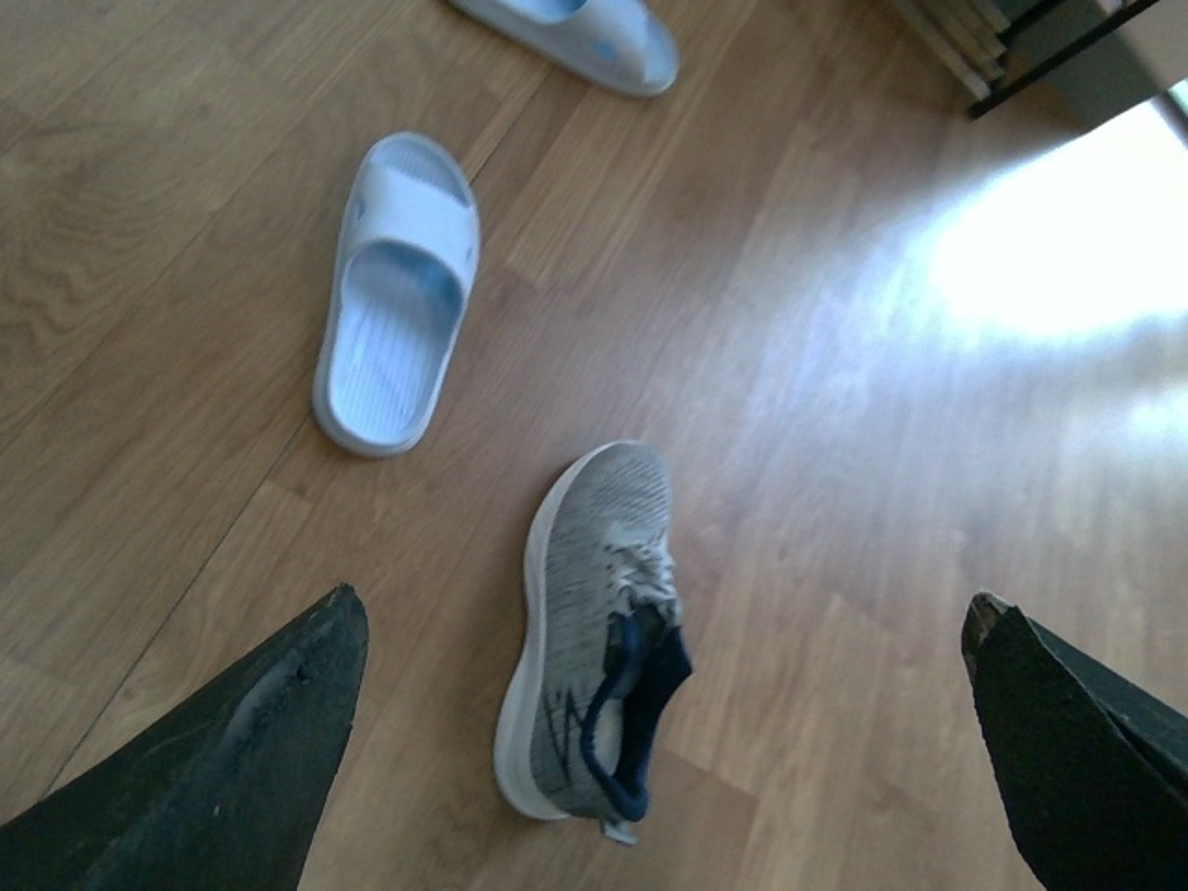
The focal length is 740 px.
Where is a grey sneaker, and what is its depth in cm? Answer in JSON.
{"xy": [604, 659], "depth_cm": 44.7}
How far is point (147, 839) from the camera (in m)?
0.059
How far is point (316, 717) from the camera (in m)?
0.084
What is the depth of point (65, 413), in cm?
42.8
